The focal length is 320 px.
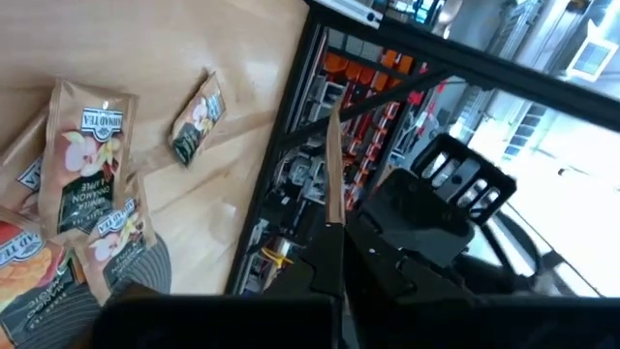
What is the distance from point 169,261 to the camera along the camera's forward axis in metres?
0.342

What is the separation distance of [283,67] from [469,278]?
36.2cm

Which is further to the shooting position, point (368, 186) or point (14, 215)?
point (368, 186)

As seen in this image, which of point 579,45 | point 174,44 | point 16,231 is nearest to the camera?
point 16,231

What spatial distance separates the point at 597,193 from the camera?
118.50 inches

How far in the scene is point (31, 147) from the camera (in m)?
0.140

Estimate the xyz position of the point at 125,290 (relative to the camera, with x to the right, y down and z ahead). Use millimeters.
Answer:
(-164, 99, 275)

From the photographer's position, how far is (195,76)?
252mm

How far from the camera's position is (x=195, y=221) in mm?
370

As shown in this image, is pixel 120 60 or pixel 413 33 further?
pixel 413 33

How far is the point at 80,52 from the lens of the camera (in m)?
0.150

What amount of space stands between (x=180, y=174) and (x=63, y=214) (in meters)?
0.135

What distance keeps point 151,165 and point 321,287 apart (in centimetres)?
22.3

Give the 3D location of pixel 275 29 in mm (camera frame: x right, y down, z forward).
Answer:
(-43, -176, 375)

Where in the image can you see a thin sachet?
(332,170)

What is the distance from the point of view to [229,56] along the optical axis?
0.958 feet

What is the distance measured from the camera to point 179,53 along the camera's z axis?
222 millimetres

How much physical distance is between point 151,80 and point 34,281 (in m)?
0.133
